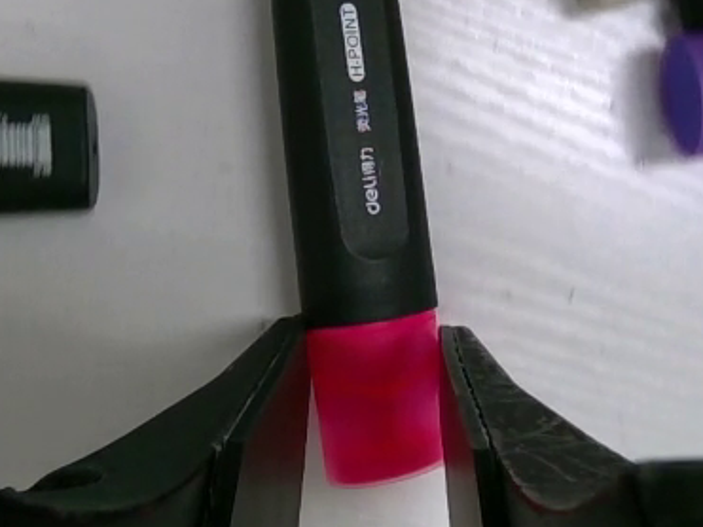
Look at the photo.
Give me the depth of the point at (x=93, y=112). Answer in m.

Approximately 0.143 metres.

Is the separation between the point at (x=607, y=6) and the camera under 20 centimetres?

Yes.

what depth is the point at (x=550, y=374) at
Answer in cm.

Approximately 16.1 centimetres.

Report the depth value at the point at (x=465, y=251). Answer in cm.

Approximately 15.7 centimetres.

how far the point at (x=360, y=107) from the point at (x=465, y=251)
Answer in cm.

Approximately 4.0 centimetres.

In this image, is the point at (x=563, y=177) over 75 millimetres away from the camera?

Yes.

